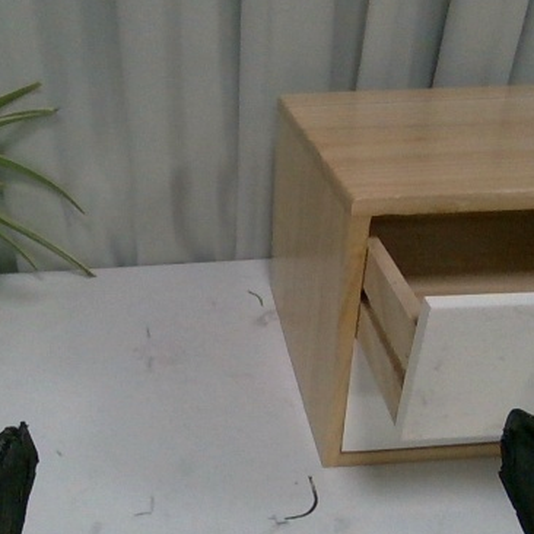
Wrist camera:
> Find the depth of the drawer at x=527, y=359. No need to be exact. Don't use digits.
Two hundred sixty-one millimetres
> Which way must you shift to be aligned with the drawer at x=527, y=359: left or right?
Right
